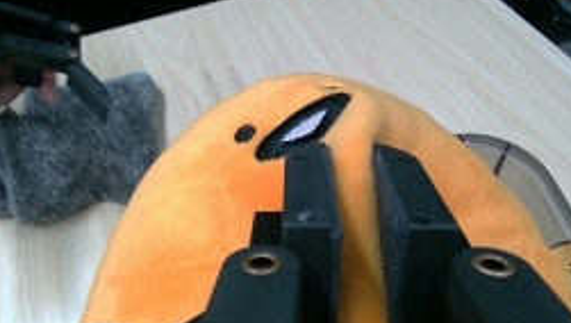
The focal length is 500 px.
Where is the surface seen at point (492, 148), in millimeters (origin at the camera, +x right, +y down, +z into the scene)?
(107, -7, 252)

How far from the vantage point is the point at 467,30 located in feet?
1.69

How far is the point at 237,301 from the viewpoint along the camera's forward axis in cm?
6.1

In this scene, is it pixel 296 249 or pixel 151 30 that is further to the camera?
pixel 151 30

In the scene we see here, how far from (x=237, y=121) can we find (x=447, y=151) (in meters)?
0.05

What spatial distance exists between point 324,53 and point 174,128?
6.70 inches

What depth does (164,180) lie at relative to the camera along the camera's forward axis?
0.12 meters

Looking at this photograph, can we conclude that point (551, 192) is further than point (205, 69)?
No

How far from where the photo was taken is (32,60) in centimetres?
33.1

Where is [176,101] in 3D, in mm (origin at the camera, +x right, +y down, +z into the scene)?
(-102, -57, 465)

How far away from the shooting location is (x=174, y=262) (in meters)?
0.09

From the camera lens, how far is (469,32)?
0.51 metres

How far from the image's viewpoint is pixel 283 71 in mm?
485

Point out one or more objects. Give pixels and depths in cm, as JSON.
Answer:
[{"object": "orange plush", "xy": [203, 205], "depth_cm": 9.9}]

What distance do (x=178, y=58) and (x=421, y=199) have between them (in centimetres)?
45.8

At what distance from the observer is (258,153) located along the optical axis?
10.7 centimetres

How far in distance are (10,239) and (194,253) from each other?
1.139ft

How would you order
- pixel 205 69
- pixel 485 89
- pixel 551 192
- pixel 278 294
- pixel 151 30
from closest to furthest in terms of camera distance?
pixel 278 294 → pixel 551 192 → pixel 485 89 → pixel 205 69 → pixel 151 30
